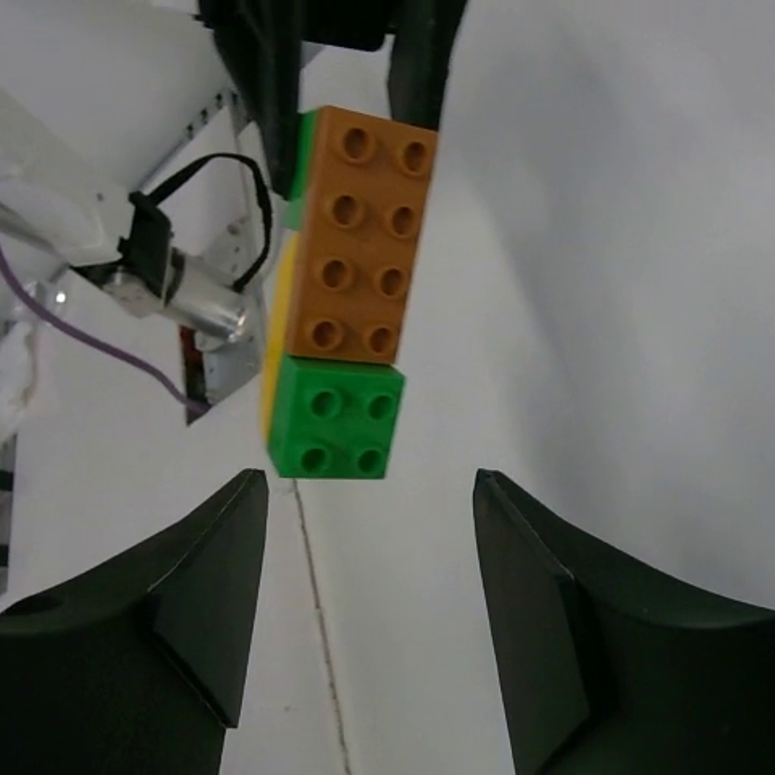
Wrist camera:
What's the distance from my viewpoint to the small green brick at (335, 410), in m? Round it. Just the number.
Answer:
0.16
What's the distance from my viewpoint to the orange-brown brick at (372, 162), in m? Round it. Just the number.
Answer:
0.16
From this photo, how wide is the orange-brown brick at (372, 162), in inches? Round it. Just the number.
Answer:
1
